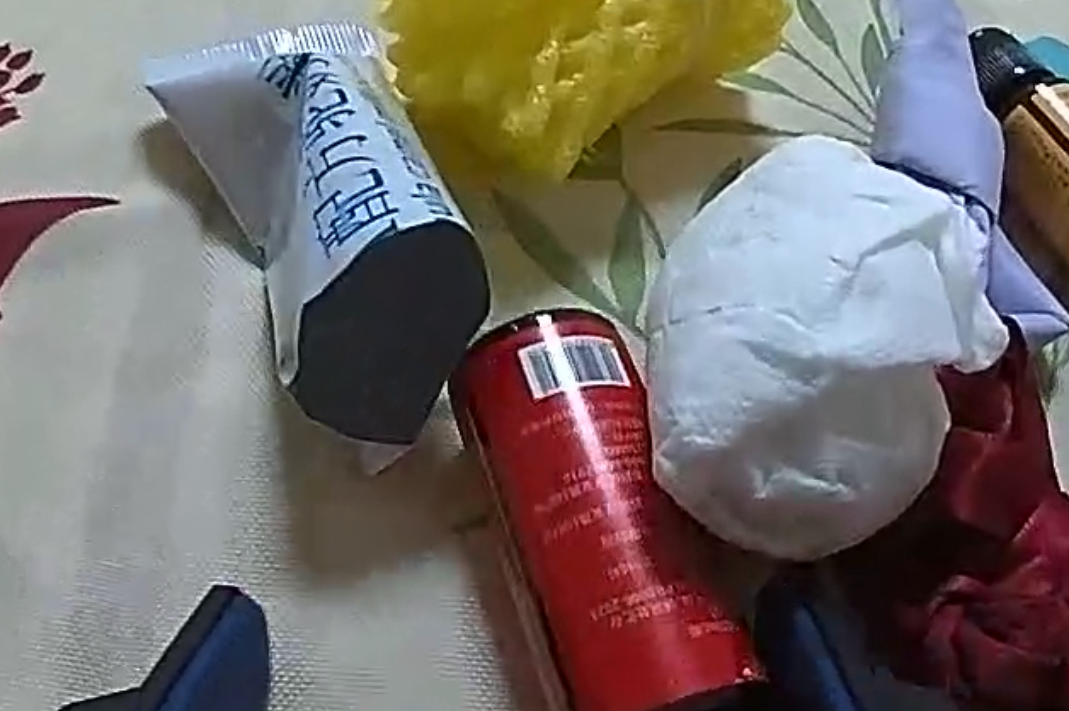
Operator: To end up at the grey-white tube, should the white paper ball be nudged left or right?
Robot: Left
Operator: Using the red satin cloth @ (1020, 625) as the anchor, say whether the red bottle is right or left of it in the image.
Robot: Left
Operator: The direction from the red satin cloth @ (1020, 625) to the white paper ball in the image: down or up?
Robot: Up
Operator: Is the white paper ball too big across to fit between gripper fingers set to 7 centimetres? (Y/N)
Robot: N
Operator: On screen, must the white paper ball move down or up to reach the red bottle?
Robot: Down
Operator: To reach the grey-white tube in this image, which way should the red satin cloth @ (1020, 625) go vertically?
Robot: Up
